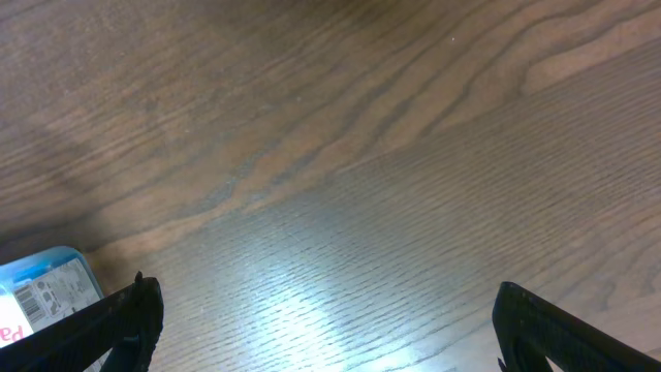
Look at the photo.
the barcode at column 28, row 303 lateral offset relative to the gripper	Left 18.8 centimeters.
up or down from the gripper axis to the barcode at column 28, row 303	Down.
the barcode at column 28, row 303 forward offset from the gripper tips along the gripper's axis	8.5 centimeters.
